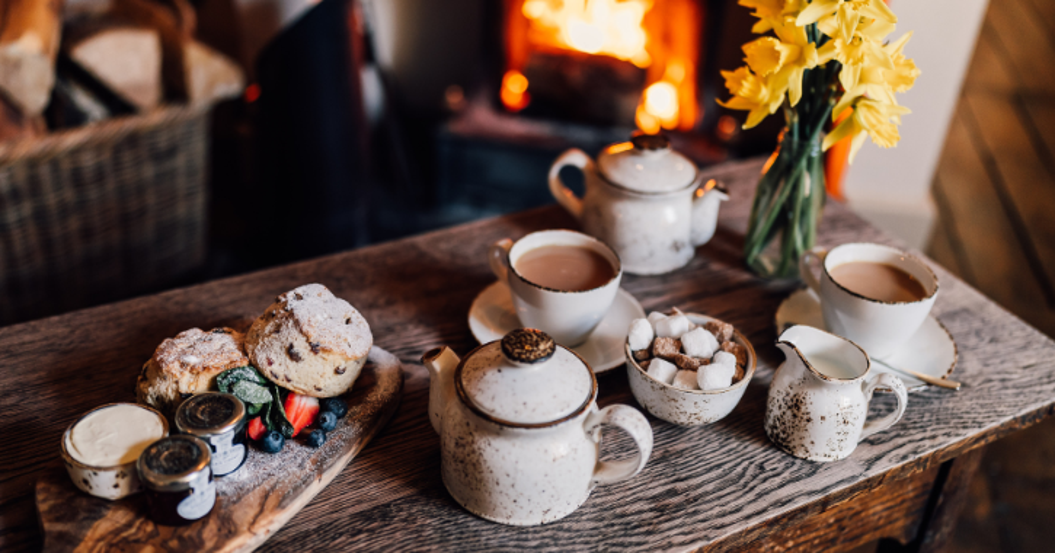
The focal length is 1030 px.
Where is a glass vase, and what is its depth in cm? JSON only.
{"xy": [786, 207], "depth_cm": 95.3}
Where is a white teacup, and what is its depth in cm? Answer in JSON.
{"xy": [863, 309], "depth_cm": 81.6}
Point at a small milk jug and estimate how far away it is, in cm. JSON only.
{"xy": [825, 396], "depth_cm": 74.4}
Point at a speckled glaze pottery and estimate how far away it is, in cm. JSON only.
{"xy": [524, 428], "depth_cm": 66.5}
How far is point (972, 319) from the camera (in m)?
0.929
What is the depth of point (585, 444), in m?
0.692
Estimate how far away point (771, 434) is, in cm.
78.1
